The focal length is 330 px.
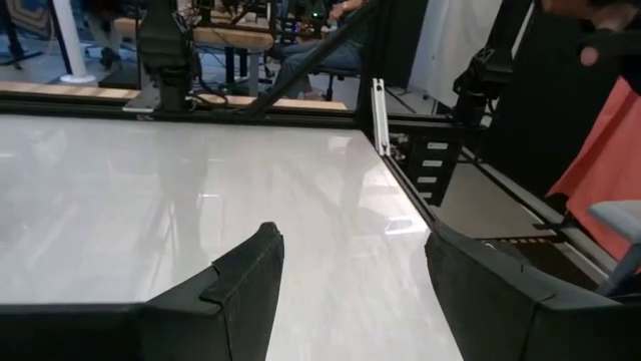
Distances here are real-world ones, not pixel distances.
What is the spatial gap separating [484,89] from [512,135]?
1966 mm

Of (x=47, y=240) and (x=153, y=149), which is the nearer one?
(x=47, y=240)

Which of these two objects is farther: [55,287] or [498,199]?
[498,199]

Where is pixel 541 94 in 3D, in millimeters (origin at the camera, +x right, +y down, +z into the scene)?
(1440, -590, 2122)

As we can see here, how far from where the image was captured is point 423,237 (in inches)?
17.15

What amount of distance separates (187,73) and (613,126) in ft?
6.710

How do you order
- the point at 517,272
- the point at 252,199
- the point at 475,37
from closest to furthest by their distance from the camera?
the point at 517,272 → the point at 252,199 → the point at 475,37

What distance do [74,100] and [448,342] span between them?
745 millimetres

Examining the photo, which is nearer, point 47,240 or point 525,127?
point 47,240

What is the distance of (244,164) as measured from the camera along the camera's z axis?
53.3 cm

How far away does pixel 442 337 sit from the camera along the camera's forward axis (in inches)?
11.90

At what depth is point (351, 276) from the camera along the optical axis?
0.352 metres

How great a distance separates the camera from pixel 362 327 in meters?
0.300

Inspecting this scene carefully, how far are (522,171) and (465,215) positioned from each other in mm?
701

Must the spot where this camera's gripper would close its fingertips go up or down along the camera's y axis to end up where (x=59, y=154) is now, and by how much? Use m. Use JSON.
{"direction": "up", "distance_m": 0.062}

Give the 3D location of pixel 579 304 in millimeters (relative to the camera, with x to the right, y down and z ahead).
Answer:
(44, 21, 55)

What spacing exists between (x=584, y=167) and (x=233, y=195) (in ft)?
6.890

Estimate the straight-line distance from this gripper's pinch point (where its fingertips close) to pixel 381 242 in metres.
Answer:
0.315

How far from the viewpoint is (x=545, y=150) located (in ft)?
6.946

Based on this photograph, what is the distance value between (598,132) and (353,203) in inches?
74.18

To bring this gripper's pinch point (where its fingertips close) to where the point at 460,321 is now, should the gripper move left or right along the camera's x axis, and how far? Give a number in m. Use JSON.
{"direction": "right", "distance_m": 0.025}

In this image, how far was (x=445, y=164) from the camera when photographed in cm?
80.1

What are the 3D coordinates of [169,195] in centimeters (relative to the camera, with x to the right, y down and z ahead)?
(-20.4, 1.4, 42.8)

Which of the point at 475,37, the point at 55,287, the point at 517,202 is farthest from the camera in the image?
the point at 475,37

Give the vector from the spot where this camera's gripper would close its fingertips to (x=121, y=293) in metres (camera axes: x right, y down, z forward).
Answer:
(-0.191, 0.079, 0.179)

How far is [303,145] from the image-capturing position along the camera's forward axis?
638 millimetres

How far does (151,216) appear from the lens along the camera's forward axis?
1.266 feet
